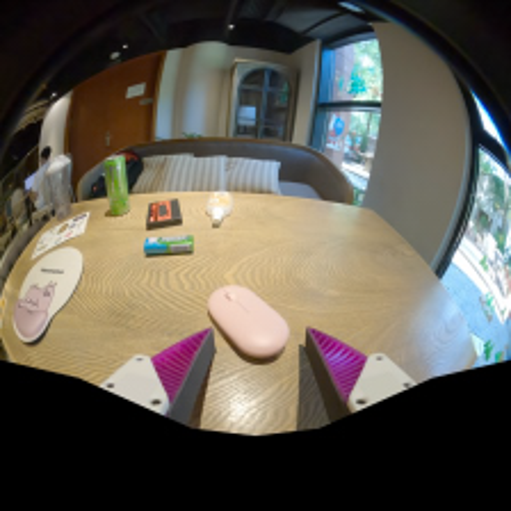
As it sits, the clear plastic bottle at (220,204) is 0.024 metres tall.
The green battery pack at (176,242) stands 0.022 metres high.
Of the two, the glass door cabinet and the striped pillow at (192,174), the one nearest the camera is the striped pillow.
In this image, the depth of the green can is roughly 0.340 metres.
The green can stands 0.144 metres high.
